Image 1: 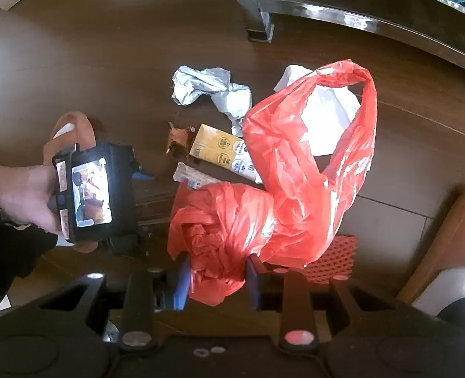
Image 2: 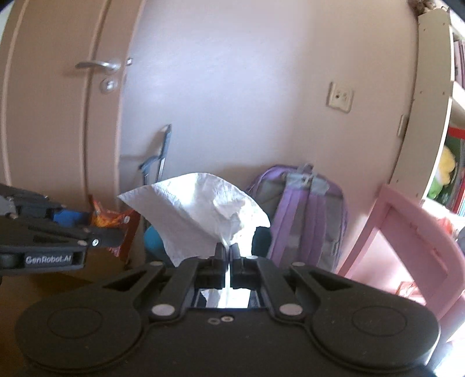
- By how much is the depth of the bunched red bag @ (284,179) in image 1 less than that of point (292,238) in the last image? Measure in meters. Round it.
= 0.46
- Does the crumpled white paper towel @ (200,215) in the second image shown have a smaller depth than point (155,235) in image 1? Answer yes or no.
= Yes.
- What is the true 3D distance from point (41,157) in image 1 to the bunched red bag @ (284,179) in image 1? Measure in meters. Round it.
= 0.57
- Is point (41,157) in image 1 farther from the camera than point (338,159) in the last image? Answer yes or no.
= No.
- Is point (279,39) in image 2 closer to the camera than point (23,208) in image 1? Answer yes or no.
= No.
